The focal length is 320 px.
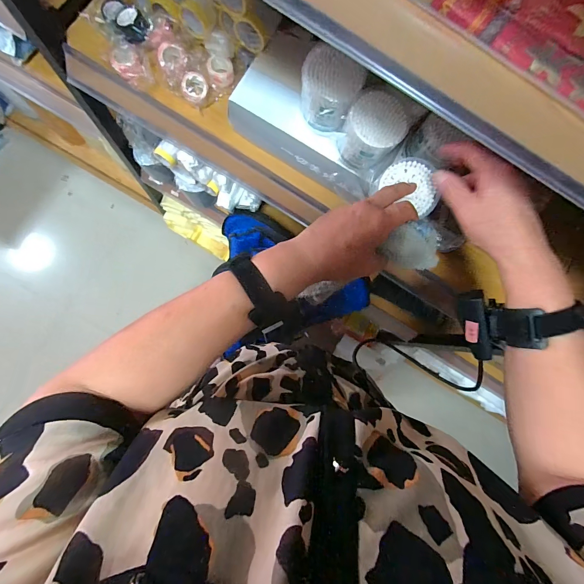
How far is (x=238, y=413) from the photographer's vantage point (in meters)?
0.23

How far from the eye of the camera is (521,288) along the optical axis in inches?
11.44

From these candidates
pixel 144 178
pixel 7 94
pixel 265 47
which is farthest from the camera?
pixel 7 94

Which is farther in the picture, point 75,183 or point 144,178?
point 75,183

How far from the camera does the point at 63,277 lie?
1618mm

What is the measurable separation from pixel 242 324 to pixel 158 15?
507mm

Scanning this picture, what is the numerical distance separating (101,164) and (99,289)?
68.6 centimetres

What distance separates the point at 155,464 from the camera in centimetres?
19.0

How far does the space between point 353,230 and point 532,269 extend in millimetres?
159

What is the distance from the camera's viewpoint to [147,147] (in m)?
0.72

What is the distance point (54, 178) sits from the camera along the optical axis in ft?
4.38

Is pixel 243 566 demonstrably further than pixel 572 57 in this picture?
No

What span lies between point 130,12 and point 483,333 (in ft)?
2.02

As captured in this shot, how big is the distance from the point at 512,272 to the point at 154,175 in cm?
81.5

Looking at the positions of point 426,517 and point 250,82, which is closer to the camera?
point 426,517

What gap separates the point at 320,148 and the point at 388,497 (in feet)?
1.38

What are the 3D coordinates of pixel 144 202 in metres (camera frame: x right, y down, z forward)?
(-0.658, -0.400, 1.436)

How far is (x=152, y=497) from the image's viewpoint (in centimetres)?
17.1

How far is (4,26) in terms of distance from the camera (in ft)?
2.05

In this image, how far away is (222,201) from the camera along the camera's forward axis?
0.72 meters

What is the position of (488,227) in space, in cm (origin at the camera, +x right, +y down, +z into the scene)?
(18.4, -6.0, 30.1)

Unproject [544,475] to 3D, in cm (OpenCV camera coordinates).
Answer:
(21.9, 15.9, 28.1)

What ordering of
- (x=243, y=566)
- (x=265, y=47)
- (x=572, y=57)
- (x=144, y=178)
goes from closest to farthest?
(x=243, y=566) < (x=572, y=57) < (x=265, y=47) < (x=144, y=178)
